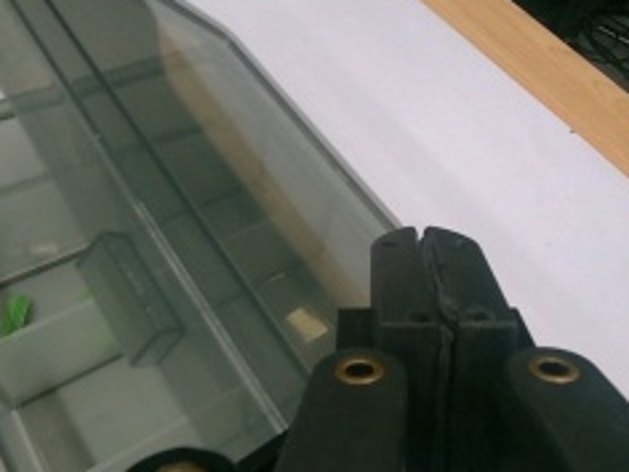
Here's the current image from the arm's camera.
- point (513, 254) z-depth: 26.7 cm.
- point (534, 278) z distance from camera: 26.0 cm.
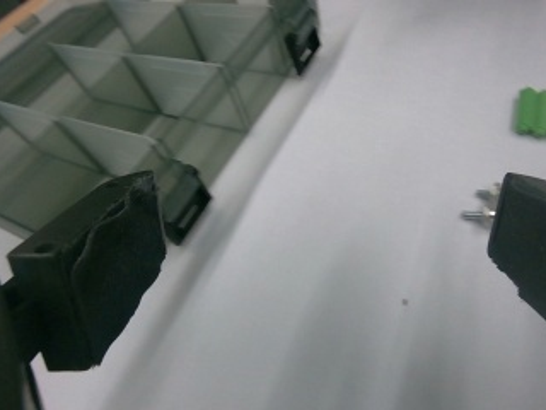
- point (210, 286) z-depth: 15.3 cm.
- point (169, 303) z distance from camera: 15.4 cm.
